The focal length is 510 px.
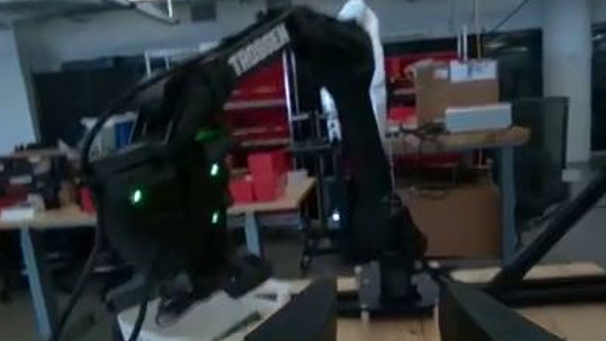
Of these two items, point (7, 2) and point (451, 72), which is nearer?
point (451, 72)

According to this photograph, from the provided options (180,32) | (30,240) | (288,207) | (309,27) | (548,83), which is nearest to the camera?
(309,27)

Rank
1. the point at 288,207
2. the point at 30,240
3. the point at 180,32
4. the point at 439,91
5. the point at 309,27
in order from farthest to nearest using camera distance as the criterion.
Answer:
the point at 180,32 → the point at 30,240 → the point at 439,91 → the point at 288,207 → the point at 309,27

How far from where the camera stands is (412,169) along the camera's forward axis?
8.464 ft

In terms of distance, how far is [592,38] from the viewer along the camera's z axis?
4.810m

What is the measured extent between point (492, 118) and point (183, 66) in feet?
6.635

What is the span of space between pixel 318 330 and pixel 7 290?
4618 millimetres

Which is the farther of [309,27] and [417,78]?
[417,78]

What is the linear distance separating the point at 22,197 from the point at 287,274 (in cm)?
161.0

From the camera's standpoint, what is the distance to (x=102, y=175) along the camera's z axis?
45.6 centimetres

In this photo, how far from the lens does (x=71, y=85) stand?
525.9 cm

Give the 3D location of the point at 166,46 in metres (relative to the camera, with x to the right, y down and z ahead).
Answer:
(-1.332, -1.220, 5.310)

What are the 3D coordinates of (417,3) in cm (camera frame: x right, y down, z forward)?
(114.5, -164.4, 510.4)

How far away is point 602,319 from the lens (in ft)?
2.156

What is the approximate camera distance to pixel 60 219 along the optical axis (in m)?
2.532

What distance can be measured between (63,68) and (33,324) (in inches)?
111.46

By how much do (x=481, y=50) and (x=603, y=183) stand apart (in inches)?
183.43

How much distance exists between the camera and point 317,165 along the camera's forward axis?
11.732ft

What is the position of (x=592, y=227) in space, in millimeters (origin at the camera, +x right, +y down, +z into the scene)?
(2156, 418, 3552)

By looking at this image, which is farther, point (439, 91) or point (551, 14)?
point (551, 14)

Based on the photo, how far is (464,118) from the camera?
228.3 cm

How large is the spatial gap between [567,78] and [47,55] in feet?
16.774

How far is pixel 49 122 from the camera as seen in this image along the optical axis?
17.202 feet
